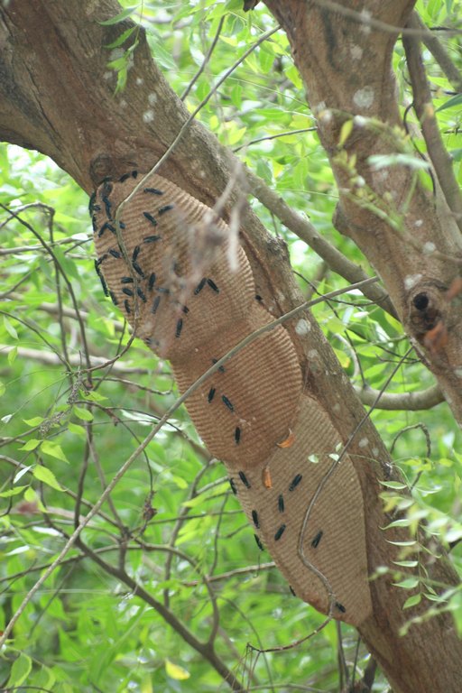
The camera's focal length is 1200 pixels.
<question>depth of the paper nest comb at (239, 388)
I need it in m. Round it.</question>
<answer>1.3</answer>
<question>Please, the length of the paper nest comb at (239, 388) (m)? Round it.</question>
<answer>0.6</answer>
